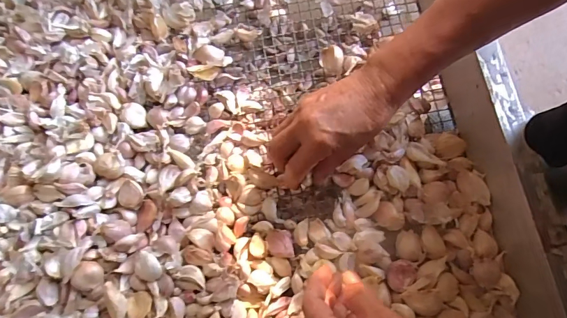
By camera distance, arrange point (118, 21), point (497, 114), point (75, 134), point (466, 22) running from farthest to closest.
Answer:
point (118, 21)
point (75, 134)
point (497, 114)
point (466, 22)

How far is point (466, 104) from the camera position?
1.398ft

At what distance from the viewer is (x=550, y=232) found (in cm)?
34.1

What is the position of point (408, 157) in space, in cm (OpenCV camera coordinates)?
(13.3, -0.1, 42.0)

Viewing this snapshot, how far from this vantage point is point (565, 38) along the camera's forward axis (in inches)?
21.90

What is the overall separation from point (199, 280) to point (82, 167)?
0.177 meters

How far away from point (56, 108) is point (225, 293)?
0.892 ft

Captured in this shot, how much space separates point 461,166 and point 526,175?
0.073 m

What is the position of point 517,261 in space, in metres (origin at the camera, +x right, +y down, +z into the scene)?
(0.230, 0.101, 0.389)

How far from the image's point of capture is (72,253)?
0.381 m

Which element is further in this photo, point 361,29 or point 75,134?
point 361,29

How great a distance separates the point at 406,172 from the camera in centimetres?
41.0

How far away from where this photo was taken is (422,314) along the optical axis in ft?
1.243

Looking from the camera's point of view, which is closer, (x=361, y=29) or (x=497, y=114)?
(x=497, y=114)

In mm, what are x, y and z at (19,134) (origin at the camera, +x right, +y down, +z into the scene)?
(-285, -27, 428)

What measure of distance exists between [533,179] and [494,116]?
7.0cm

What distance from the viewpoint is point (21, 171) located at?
416 millimetres

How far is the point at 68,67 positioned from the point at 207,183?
0.680 feet

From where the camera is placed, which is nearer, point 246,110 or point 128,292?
point 128,292

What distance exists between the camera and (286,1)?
498 mm

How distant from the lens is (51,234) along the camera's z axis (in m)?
0.402

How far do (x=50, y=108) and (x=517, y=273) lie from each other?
51.5cm

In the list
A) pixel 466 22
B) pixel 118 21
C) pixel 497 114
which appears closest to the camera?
pixel 466 22
